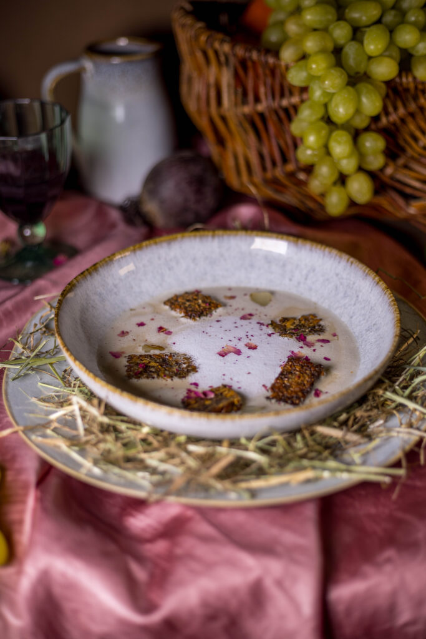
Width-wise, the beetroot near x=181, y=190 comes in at 7.9 cm.
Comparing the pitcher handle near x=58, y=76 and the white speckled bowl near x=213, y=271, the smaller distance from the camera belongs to the white speckled bowl.
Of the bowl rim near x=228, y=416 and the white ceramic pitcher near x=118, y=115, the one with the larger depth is the white ceramic pitcher.
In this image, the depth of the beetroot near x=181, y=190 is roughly 81.8 cm.
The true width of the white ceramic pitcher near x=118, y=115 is 12.6 cm.
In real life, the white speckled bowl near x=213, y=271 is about 25.9 cm long.
